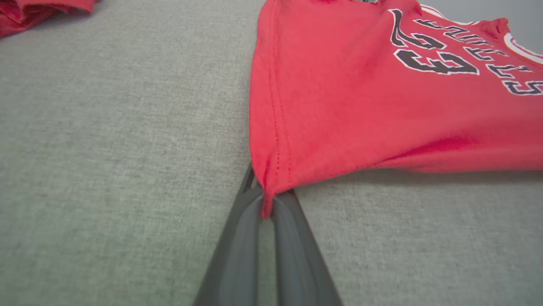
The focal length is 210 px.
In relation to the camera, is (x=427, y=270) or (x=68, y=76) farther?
(x=68, y=76)

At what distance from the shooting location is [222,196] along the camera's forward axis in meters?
0.10

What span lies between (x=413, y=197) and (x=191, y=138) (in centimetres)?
12.8

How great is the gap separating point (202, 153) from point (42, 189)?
78 millimetres

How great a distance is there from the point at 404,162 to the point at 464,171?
0.04m

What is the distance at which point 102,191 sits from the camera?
0.10m

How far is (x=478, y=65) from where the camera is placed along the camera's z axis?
0.19 meters

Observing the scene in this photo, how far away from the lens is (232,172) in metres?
0.11

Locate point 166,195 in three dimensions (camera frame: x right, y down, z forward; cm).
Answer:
(-5.0, 2.4, 10.0)

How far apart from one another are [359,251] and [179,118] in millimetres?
121

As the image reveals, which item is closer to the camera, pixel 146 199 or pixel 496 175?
pixel 146 199

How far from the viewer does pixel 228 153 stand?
4.53 inches

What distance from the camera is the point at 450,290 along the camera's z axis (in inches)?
3.60

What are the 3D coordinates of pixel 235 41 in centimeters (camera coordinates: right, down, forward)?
(-3.1, -9.2, 18.1)

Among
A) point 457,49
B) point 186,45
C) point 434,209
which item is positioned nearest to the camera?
point 434,209

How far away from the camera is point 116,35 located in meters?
0.17

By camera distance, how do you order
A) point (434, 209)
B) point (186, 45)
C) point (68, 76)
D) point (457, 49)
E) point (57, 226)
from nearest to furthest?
point (57, 226) < point (434, 209) < point (68, 76) < point (186, 45) < point (457, 49)

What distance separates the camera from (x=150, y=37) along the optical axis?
174 millimetres

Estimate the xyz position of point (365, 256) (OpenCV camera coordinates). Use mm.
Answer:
(44, 51, 95)

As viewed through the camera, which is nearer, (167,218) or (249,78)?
(167,218)

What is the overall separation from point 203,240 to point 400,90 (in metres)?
0.17

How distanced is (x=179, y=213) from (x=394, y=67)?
0.20m

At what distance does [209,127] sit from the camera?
0.12 m
